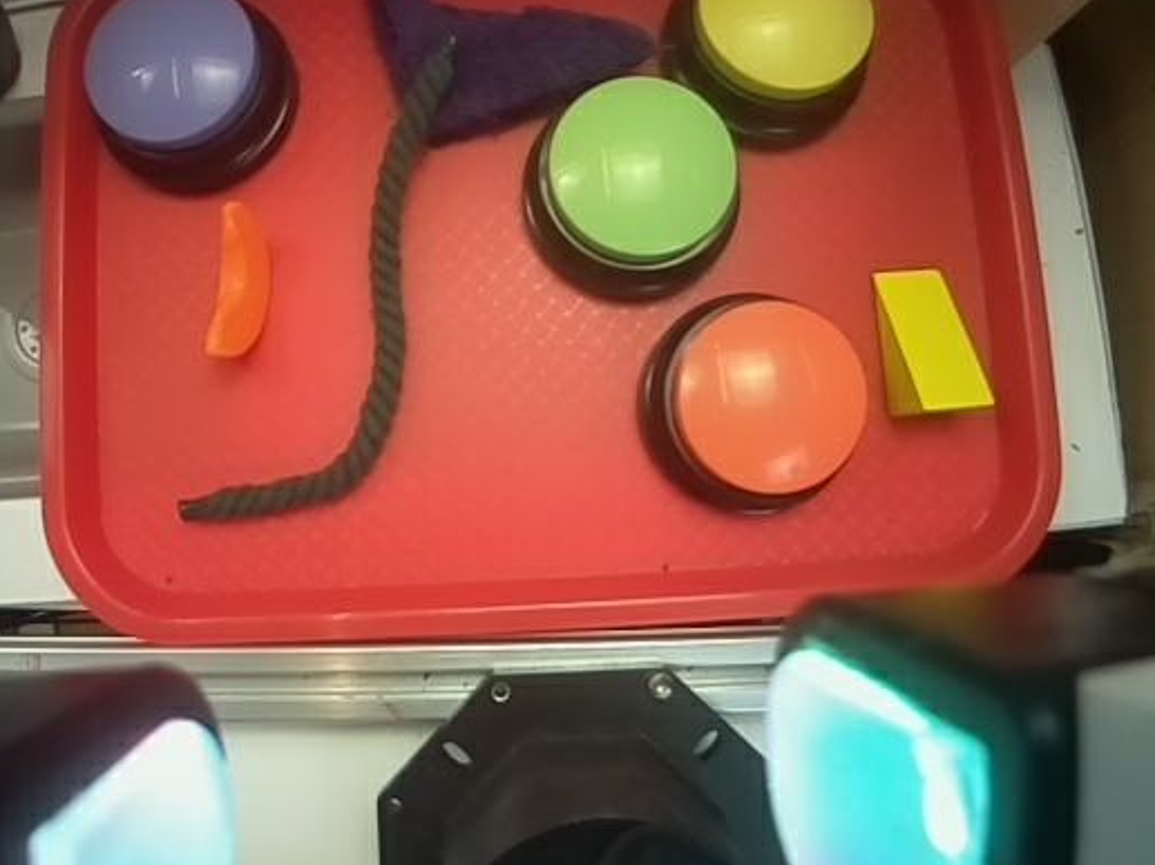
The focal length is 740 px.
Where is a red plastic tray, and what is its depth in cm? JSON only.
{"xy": [514, 515], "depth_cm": 31.7}
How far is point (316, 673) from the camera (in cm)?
31.4
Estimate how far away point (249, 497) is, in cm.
31.3
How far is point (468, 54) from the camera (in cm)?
31.8
